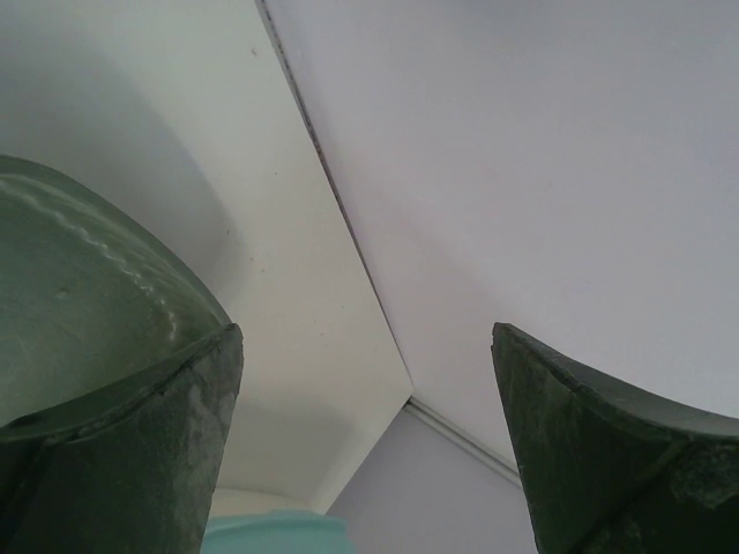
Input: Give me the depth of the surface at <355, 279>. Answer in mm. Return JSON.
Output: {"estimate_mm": 578}
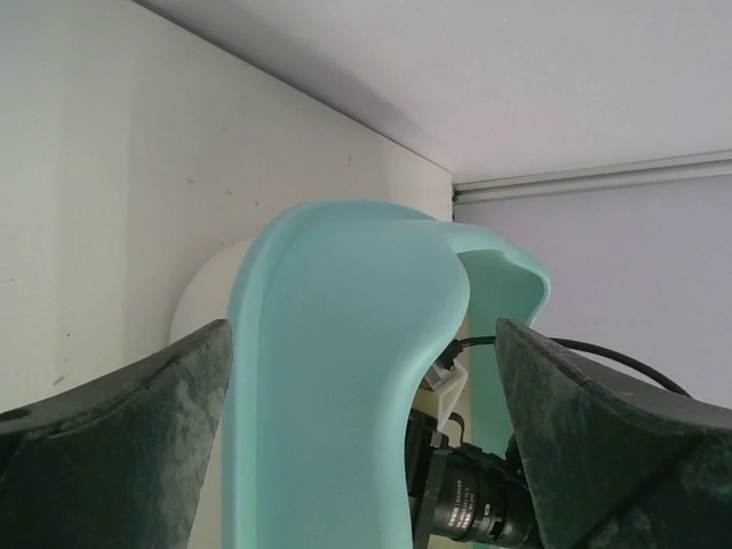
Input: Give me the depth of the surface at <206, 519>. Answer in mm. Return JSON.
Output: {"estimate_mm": 203}
